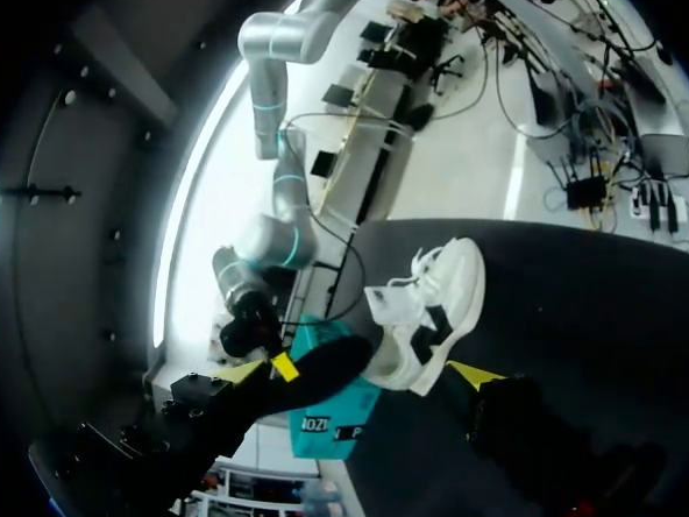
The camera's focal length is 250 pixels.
Q1. How much farther from the camera is the point at [431, 87] than the point at [503, 98], in millimetres? Digits only.
A1. 1274

Q2. Say which is more distant from the camera: the point at [322, 401] or the point at [560, 356].
A2. point at [322, 401]

Q3. Say the depth of the sneaker at [440, 298]. [millimetres] Digits only.
A3. 342

Q4. What's the range from the camera to the point at [456, 92], in millimetres? Digits only.
A4. 1945

Q5. how far away is the point at [251, 130] from the camera in this shot
[millimetres] Digits only.
A5. 2844

Q6. camera to the point at [338, 294] distance pls
[millimetres] Digits only.
A6. 1034

